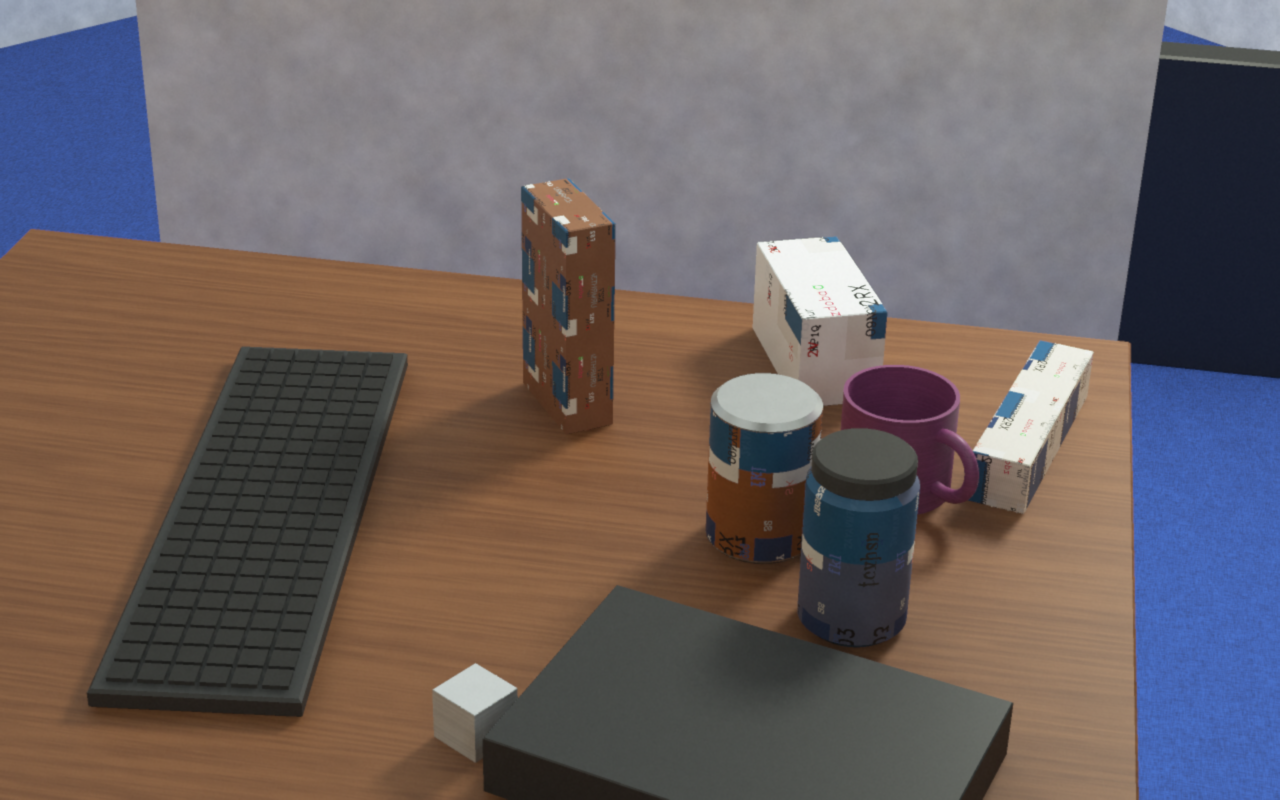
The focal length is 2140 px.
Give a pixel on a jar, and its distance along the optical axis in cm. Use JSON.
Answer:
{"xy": [858, 537], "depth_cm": 131.0}

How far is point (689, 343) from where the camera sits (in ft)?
5.59

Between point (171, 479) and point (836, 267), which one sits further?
point (836, 267)

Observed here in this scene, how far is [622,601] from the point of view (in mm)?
1329

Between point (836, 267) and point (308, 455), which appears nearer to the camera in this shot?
point (308, 455)

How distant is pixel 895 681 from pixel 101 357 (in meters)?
0.73

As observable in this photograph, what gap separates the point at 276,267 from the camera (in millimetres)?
1807

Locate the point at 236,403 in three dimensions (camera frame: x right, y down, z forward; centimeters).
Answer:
(-29.7, 0.3, 157.5)

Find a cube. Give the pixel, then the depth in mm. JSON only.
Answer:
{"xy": [470, 709], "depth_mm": 1240}

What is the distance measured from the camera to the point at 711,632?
1.30 metres

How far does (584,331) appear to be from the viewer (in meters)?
1.54

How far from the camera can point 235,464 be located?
59.17 inches

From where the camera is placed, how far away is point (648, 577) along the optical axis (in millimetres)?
1421

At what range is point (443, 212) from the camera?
211.0cm

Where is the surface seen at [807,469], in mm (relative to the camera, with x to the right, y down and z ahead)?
(110, 46, 1409)

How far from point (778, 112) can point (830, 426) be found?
0.49 metres

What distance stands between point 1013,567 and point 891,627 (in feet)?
0.43

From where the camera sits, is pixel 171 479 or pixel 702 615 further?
pixel 171 479

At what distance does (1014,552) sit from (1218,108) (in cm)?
200.6
